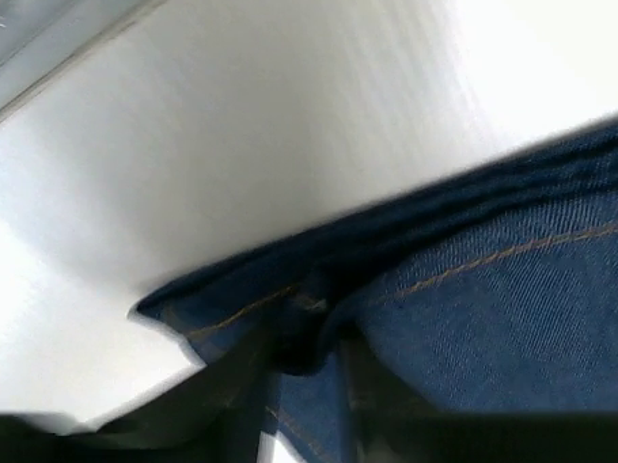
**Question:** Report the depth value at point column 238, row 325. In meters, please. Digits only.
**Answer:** 0.158

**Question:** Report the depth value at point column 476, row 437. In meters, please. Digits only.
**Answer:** 0.032

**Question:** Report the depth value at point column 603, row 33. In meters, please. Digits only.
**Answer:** 0.099

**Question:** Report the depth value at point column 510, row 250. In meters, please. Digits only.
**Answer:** 0.129

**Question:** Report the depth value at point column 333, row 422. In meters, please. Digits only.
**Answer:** 0.185

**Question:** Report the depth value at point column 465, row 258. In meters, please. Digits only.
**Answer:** 0.132

